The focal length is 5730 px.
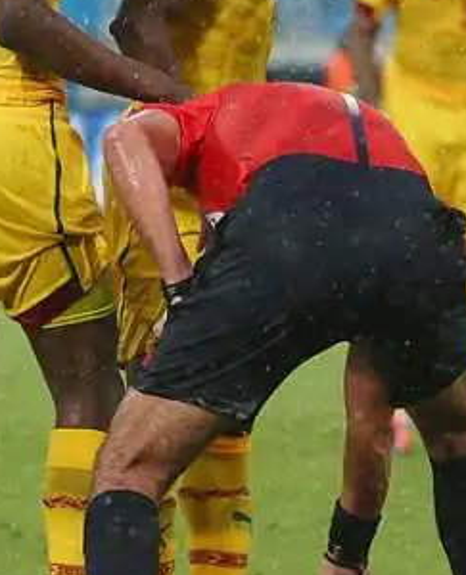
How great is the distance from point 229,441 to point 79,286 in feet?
3.77

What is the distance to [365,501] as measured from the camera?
1218 cm

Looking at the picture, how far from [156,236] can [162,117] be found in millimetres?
350

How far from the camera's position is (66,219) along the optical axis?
1219cm

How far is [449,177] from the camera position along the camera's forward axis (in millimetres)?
22281

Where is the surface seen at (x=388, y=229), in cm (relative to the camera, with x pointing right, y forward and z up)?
(30, 1094, 11)

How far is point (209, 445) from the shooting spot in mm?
11920

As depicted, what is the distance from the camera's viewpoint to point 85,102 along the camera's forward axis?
39514mm

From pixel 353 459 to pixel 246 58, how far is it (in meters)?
1.35

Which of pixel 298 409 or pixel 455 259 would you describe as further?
pixel 298 409

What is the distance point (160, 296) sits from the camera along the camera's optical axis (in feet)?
42.4

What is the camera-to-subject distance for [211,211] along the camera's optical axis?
11.2 meters

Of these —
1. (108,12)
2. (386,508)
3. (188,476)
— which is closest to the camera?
(188,476)

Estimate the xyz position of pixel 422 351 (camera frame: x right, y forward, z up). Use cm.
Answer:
(37, 1116, -13)

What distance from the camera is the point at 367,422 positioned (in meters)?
11.7

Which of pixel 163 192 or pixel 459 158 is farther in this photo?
pixel 459 158

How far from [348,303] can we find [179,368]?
1.15ft

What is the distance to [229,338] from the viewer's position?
1081cm

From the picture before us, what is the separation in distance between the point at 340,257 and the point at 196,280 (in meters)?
0.28

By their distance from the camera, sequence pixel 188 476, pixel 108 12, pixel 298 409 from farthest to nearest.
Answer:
pixel 108 12
pixel 298 409
pixel 188 476

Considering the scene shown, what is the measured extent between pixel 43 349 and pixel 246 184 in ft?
4.48

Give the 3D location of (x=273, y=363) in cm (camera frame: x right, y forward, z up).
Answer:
(8, 1093, -14)
